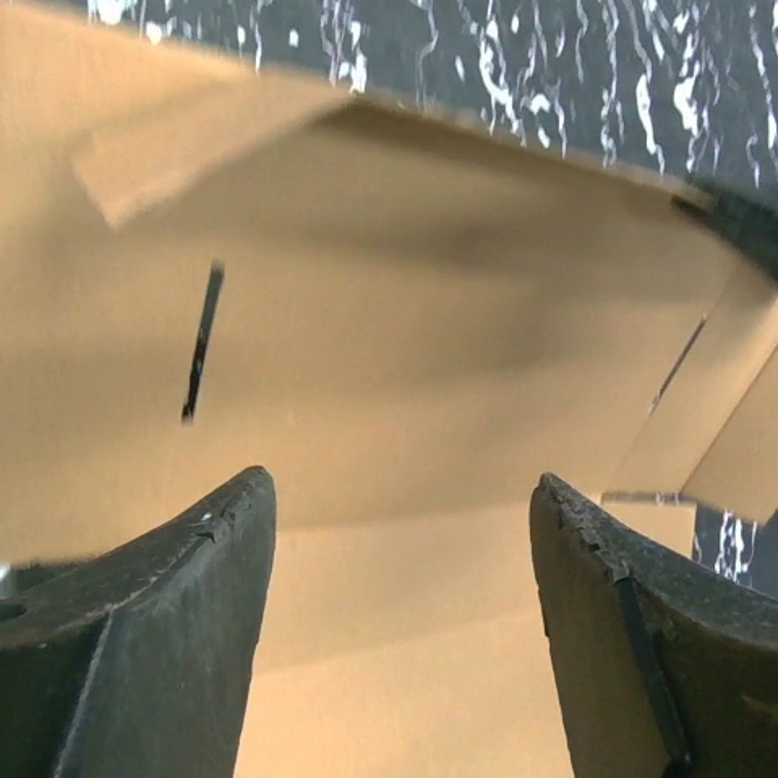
Where's the thin dark slit located at x=214, y=271 relative to the claw, left or right?
left
Measure the sideways offset of the cardboard located at x=10, y=169 from the jaws. Answer in mm.
left: 100
Advance the TCP 100 mm along its approach direction: would it remain short of the cardboard located at x=10, y=169? Yes or no?
no
